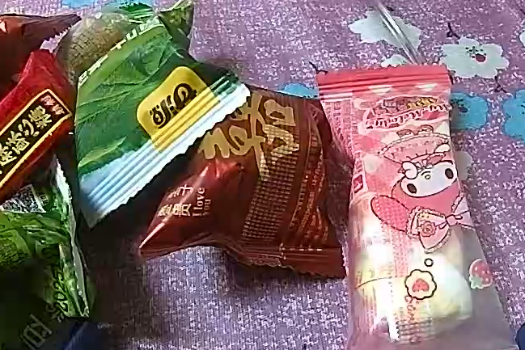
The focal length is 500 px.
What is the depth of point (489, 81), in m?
0.166
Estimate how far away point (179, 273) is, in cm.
12.4
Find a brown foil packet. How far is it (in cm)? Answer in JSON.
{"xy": [250, 191], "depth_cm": 10.9}
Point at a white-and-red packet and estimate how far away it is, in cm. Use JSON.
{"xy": [429, 326], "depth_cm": 10.1}
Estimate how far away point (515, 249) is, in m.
0.127
